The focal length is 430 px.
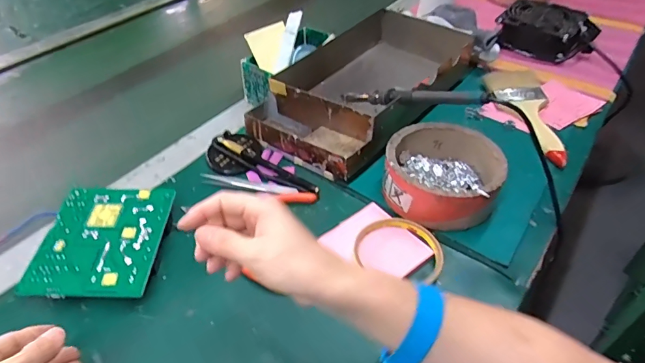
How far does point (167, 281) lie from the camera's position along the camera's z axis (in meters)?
0.405

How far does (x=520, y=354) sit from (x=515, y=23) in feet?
1.906

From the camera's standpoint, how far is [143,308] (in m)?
0.386

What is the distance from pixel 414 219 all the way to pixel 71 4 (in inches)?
35.41

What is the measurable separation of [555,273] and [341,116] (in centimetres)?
131.4

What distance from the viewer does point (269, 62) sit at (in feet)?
1.989

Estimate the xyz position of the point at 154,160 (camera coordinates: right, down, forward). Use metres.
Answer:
(-0.211, -0.026, 0.532)

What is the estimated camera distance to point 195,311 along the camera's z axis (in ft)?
1.265

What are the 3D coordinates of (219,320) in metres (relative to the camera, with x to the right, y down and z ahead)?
(-0.093, 0.125, 0.379)

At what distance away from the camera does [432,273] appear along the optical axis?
410mm

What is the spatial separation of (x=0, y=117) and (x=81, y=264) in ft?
1.222

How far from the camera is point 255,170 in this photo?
1.681 feet

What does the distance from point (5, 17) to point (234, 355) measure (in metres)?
0.905

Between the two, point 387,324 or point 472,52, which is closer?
point 387,324

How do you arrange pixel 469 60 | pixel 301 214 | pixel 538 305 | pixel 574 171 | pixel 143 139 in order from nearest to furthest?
pixel 301 214
pixel 574 171
pixel 143 139
pixel 469 60
pixel 538 305

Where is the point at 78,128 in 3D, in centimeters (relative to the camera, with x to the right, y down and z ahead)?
(-34.3, -7.5, 59.0)

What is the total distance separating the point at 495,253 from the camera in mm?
427

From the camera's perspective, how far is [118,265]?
1.289 feet

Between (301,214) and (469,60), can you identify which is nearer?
(301,214)

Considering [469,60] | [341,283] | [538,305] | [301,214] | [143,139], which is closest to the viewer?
[341,283]

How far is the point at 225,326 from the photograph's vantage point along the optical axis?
37.6 centimetres

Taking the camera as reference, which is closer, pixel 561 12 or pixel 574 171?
pixel 574 171

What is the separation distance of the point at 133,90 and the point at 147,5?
0.344 metres
